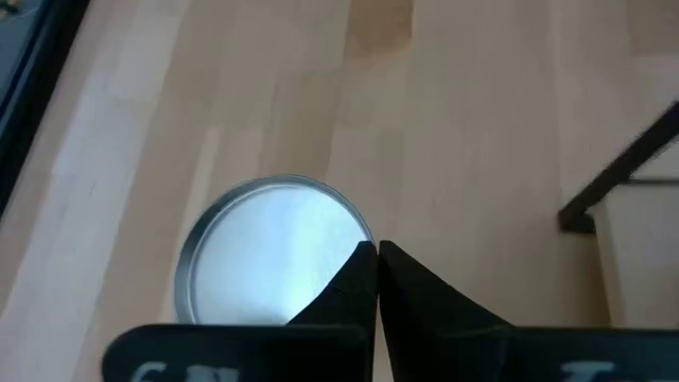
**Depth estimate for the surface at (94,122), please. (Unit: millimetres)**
roughly 265mm

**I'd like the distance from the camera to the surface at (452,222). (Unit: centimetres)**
roughly 20.2cm

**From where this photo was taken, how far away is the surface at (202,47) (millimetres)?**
roughly 273mm

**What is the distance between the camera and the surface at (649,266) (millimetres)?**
roughly 140mm

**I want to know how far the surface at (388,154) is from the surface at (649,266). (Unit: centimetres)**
roughly 13.8cm

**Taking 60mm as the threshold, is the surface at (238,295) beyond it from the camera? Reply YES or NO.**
YES

